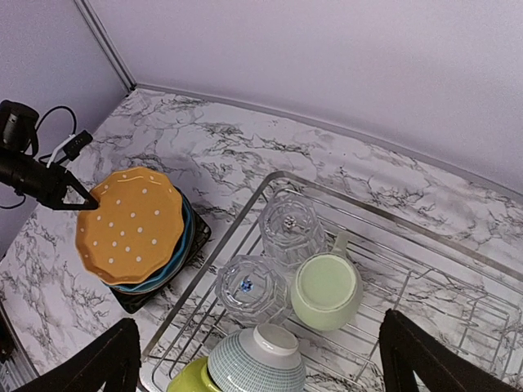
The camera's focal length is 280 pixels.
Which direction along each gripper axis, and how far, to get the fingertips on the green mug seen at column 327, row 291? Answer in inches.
It's 2.5 in right, 3.8 in down and 4.4 in forward.
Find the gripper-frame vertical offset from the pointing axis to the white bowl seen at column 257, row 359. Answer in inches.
Go 6.3 in down.
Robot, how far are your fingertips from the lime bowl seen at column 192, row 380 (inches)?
8.2 in in a straight line.
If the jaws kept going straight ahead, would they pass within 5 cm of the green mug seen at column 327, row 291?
Nope.
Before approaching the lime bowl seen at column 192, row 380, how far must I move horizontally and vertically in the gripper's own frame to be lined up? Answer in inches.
In the end effector's frame, pointing the fingers straight at the lime bowl seen at column 192, row 380 calls for a shift of 2.6 in left and 7.3 in down.
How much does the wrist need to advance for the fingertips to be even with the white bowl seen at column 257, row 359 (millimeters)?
81 mm from the fingertips.
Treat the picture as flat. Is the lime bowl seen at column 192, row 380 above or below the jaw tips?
In the picture, the lime bowl seen at column 192, row 380 is below the jaw tips.
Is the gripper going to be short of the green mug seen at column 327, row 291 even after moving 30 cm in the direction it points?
Nope.
